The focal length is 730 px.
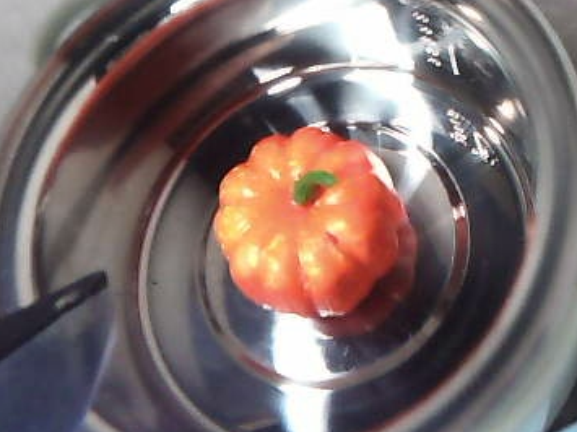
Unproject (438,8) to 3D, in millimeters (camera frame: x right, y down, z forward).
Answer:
(62, -86, 295)

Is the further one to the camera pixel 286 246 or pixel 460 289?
pixel 460 289

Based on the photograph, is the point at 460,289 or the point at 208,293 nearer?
the point at 460,289

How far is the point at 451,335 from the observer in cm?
32.0

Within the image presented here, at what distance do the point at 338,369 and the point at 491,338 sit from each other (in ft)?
0.372

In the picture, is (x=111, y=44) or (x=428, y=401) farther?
(x=111, y=44)

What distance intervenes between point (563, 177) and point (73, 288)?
18.2cm

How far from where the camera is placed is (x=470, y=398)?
0.224 metres

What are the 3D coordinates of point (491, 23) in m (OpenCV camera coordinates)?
(0.080, -0.076, 0.277)

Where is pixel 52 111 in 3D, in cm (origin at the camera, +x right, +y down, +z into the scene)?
(-10.3, -4.7, 33.5)

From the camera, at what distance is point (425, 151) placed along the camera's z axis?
36.2cm

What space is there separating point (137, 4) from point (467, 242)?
0.185 m

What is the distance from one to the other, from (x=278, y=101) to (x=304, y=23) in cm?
4.8

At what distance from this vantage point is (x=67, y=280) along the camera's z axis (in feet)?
1.109

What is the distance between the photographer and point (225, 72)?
1.193 ft

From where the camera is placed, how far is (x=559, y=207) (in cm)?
23.8

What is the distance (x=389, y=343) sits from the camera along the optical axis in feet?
1.085

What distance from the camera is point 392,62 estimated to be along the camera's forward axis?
341mm

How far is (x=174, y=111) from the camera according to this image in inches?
14.49

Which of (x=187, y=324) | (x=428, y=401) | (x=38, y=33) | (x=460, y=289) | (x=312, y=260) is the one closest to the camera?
(x=428, y=401)

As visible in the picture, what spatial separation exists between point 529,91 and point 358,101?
11.4 cm

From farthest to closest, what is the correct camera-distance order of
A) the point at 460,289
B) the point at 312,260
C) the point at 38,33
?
the point at 38,33 → the point at 460,289 → the point at 312,260

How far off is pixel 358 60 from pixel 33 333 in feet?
0.910
